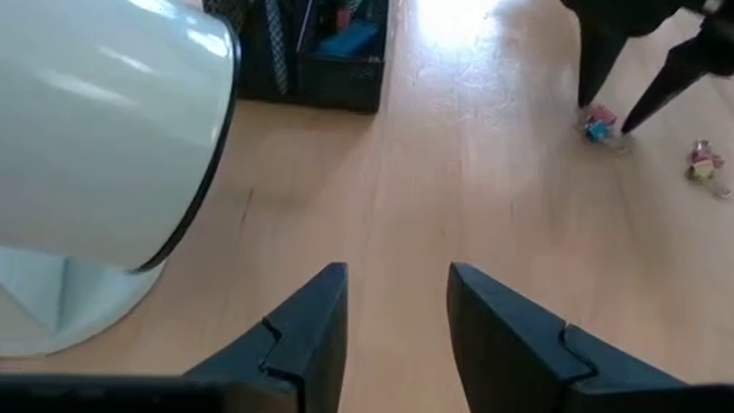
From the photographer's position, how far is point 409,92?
1.048 feet

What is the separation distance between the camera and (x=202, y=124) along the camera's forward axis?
14.8 centimetres

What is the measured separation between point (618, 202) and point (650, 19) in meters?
0.102

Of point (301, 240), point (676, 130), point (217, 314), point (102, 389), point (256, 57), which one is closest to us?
point (102, 389)

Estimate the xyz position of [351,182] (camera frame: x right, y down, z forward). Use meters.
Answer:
(-0.009, -0.013, 0.264)

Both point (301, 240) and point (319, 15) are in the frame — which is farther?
point (319, 15)

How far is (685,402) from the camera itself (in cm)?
4.0

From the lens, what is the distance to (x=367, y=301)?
218mm

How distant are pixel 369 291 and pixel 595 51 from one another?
0.676 feet

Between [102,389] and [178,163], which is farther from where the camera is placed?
[178,163]

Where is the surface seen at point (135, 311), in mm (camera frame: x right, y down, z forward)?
(-102, 47, 204)

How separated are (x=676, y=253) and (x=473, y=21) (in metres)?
0.235

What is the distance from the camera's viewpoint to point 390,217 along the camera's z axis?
25.0 cm

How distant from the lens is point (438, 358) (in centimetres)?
20.3

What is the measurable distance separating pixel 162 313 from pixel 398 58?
23.7cm

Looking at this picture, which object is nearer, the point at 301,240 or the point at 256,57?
the point at 301,240

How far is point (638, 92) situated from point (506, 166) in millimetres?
138

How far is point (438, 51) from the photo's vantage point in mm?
355

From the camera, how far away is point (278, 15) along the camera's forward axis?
262 mm

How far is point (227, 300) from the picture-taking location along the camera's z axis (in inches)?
8.32

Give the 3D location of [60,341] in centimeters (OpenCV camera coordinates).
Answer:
(-12.5, 5.5, 18.6)

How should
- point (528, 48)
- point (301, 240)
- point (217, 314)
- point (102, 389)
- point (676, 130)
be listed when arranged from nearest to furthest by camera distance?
point (102, 389)
point (217, 314)
point (301, 240)
point (676, 130)
point (528, 48)

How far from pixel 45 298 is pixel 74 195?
3.07 inches
